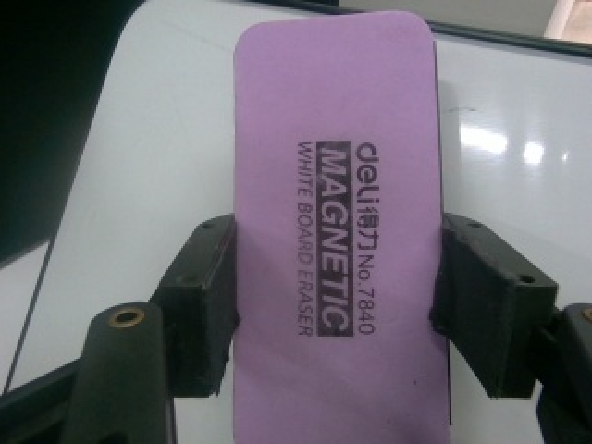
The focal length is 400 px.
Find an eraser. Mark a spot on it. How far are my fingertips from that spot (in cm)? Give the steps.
Where the fingertips would meet: at (332, 245), depth ≈ 11.2 cm
Eraser: at (341, 357), depth ≈ 9.3 cm
Forward = object depth - fingertip depth = 9.3 - 11.2 = -1.9 cm
Right of the fingertips ≈ 0.1 cm
Down from the fingertips ≈ 2.5 cm
Straight-line distance = sqrt(forward^2 + right^2 + down^2) = sqrt((-1.9)^2 + 0.1^2 + 2.5^2) = 3.1 cm
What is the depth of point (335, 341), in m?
0.093
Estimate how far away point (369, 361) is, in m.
0.092
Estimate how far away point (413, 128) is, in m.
0.092
